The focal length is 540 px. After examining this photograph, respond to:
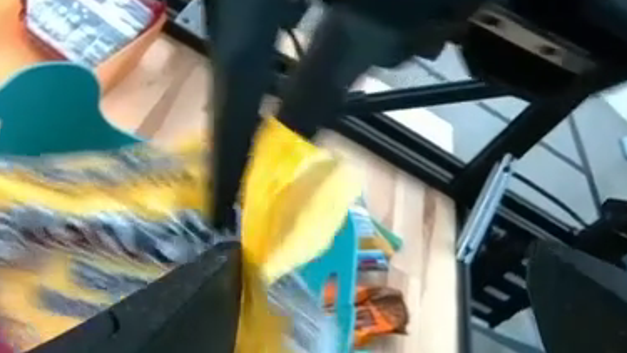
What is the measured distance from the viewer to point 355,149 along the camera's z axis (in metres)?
0.727

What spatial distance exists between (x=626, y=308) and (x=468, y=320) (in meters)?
0.587

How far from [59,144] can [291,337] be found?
39.4 cm

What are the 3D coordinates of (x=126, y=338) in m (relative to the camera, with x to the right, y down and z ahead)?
(-0.023, 0.020, 0.068)

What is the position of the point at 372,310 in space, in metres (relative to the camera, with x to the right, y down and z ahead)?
(0.058, 0.132, 0.536)

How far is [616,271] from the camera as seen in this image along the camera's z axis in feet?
0.286

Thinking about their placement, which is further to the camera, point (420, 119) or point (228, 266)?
point (420, 119)

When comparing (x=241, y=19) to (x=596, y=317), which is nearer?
(x=596, y=317)

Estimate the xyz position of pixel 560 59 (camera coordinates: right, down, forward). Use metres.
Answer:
(0.074, -0.035, 0.158)

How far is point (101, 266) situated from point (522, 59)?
142 millimetres

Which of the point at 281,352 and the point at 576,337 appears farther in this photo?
the point at 281,352

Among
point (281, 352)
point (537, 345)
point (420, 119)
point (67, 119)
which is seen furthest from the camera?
point (537, 345)

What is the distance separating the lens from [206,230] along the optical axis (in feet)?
0.421

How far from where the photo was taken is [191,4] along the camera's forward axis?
70.4 centimetres

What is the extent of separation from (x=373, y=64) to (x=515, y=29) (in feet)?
0.170

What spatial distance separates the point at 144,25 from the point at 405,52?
493mm

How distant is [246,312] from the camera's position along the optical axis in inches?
4.42

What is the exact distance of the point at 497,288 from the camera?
85.9 centimetres

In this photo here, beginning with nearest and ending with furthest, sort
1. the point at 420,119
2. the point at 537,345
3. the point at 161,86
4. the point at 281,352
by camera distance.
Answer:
the point at 281,352 < the point at 161,86 < the point at 420,119 < the point at 537,345

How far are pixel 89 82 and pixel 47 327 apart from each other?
0.319 m

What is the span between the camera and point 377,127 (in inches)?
29.99

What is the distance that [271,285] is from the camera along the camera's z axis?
0.114m

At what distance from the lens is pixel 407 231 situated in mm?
672
